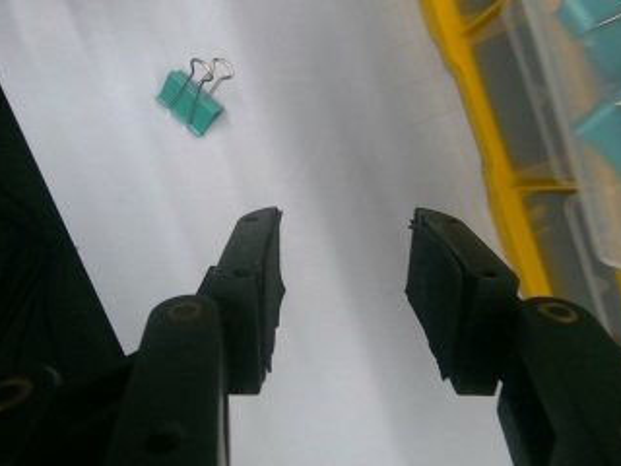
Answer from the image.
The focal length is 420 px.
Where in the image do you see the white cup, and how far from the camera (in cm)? I can't spot any white cup.
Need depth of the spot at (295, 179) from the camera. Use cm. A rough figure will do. 33 cm
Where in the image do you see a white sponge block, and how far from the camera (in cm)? There isn't a white sponge block in this view.
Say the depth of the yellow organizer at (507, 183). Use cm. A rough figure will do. 32 cm
